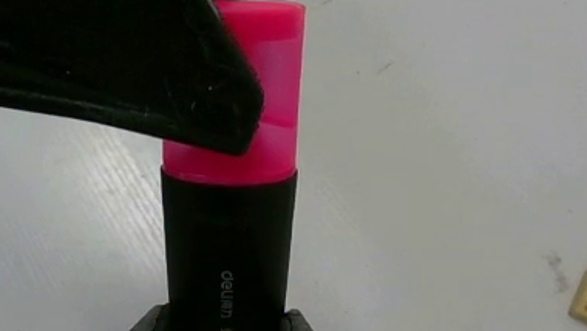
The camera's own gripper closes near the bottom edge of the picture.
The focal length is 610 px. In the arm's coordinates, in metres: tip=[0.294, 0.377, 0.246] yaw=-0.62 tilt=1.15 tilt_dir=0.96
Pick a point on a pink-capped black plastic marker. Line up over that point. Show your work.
Pink-capped black plastic marker: pixel (234, 263)
Going straight down, the gripper lands at: (226, 322)
Error right in the image ≈ 0.004 m
Error up in the image ≈ 0.009 m
Image right, in the arm's axes = (cos(yaw), sin(yaw)) = (cos(-0.62), sin(-0.62)) = (0.814, -0.581)
Image up, in the arm's axes = (-sin(yaw), cos(yaw)) = (0.581, 0.814)
Move = error right × image right + error up × image up = 0.004 × (0.814, -0.581) + 0.009 × (0.581, 0.814) = (0.008, 0.005) m
New position = tip + move = (0.294, 0.377) + (0.008, 0.005) = (0.302, 0.382) m
Distance to move = √(0.008² + 0.005²) = 0.009 m
Lined up before moving (within 0.02 m)? 0.009 < 0.02, so yes
